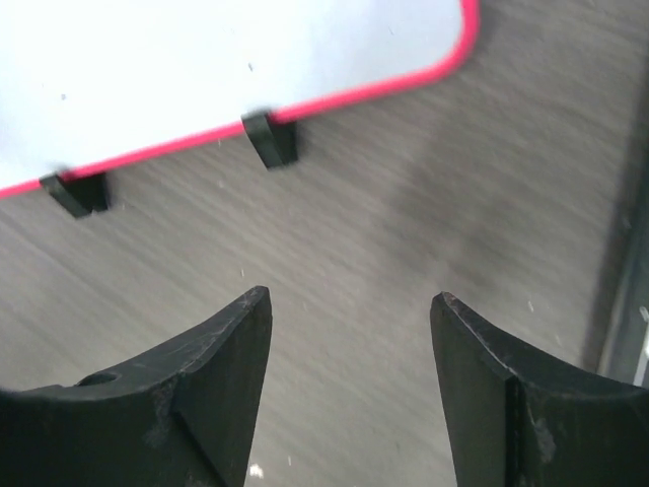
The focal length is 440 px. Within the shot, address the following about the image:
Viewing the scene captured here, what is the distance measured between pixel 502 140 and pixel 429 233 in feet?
0.188

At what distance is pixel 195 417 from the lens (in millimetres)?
81

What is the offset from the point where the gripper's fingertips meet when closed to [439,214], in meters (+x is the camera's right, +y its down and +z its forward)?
(0.050, -0.035, 0.071)

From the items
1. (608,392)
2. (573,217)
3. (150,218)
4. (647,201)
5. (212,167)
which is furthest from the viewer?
(150,218)

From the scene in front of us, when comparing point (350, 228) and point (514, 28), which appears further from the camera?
point (350, 228)

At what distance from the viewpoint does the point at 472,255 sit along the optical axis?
216 millimetres

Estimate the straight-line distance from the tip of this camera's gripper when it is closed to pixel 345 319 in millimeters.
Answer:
102

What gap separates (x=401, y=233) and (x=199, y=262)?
0.427 ft

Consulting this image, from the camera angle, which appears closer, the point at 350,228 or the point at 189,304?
the point at 350,228

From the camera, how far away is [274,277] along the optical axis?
0.262 meters

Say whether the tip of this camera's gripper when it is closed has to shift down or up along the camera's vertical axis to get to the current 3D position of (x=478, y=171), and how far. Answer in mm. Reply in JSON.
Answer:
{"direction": "up", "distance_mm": 55}

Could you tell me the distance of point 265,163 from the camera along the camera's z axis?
233mm

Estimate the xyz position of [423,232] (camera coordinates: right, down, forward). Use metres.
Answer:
(0.052, -0.006, 0.225)

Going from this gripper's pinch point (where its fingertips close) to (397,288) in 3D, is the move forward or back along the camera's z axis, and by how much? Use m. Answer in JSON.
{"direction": "forward", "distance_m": 0.085}

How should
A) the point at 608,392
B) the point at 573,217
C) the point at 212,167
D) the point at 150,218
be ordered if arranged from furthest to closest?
the point at 150,218, the point at 212,167, the point at 573,217, the point at 608,392

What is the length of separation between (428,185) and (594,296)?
0.096 m

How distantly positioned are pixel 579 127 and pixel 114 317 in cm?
30.8

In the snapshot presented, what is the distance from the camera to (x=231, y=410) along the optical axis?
0.104 m

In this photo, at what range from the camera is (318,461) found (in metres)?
0.266

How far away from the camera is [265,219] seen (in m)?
0.259

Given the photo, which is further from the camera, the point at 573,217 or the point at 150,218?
the point at 150,218

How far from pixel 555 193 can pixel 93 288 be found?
0.984ft

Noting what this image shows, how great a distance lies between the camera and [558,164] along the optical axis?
19.6 cm

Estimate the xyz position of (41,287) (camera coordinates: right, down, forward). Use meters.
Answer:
(-0.208, 0.033, 0.338)

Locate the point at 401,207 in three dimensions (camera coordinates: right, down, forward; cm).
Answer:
(4.0, -1.9, 22.8)

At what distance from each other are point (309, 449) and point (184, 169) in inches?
7.41

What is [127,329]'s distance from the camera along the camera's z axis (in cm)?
31.1
